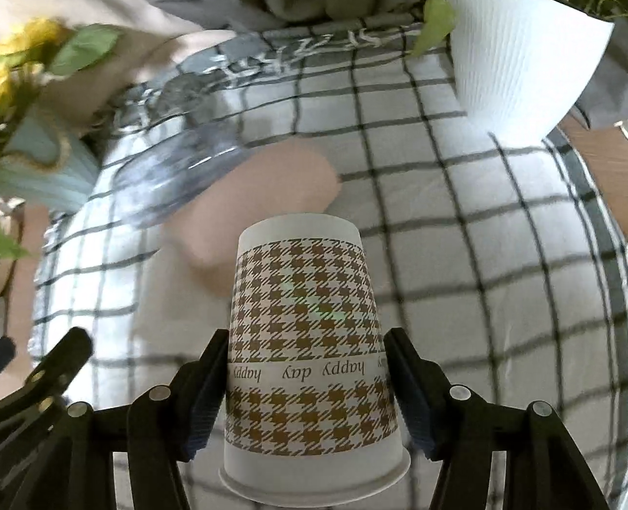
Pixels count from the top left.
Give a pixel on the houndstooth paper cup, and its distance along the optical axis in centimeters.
column 306, row 337, 8.2 cm
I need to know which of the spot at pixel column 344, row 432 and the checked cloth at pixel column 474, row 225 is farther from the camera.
The checked cloth at pixel column 474, row 225, it's more distant.
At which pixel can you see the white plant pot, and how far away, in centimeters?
column 518, row 65, 13.3 cm
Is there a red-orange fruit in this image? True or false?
False
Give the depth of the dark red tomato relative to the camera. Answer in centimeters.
This image doesn't seem to have a dark red tomato in it.
